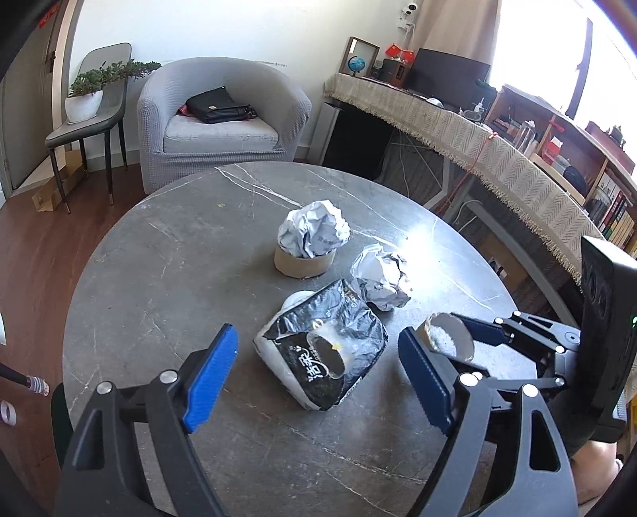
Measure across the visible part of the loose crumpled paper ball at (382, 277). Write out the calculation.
Actual size ≈ 5.3 cm
Opposite edges: (358, 254), (407, 301)
Apparent size = √((407 - 358)² + (301 - 254)²) = 68 px
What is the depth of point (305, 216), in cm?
15.9
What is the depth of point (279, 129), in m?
0.92
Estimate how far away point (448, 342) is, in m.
0.15
